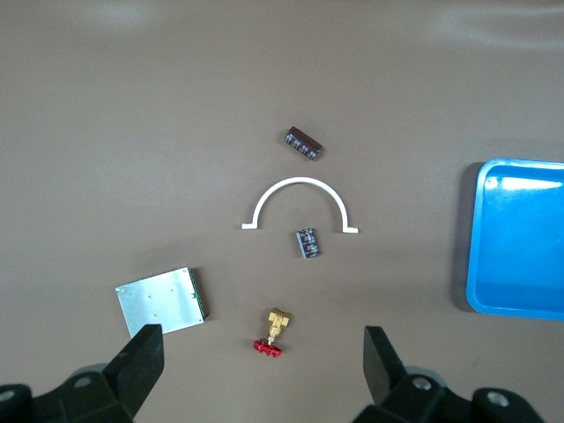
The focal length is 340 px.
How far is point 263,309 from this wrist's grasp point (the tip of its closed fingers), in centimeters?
46.1

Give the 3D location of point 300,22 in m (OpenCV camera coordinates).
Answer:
(0.027, -0.339, 0.597)

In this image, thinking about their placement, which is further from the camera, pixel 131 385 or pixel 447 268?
pixel 447 268

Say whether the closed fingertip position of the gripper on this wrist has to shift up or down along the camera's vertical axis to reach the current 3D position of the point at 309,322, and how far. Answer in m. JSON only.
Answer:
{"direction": "down", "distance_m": 0.130}

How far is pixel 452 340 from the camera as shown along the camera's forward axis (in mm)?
604

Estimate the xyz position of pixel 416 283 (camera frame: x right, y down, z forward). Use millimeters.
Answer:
(233, 121, 604)

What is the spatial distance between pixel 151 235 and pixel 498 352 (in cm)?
65.5

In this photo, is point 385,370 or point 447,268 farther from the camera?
point 447,268

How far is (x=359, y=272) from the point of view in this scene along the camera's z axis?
1.988 feet

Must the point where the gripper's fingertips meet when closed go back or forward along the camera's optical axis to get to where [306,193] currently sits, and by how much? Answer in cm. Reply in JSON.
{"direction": "forward", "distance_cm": 44.0}

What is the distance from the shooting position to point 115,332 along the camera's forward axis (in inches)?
24.30

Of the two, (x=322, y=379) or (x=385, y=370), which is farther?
(x=322, y=379)

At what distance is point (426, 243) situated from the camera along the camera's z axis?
60.2cm

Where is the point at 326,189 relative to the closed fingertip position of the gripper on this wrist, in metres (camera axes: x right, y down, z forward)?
(0.081, -0.105, 0.417)

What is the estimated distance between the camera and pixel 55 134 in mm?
611

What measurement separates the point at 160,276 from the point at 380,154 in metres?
0.432

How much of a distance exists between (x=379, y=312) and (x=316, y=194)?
238 millimetres

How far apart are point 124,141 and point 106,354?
389 millimetres

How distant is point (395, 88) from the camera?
1.956ft

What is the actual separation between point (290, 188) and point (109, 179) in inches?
12.80

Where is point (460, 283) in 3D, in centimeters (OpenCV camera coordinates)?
(31.1, 12.1, 60.2)

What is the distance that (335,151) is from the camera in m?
0.602

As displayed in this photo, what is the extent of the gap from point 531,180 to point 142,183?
0.688m

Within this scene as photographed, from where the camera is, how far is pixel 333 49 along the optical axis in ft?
1.958

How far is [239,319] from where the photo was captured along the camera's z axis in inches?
24.12
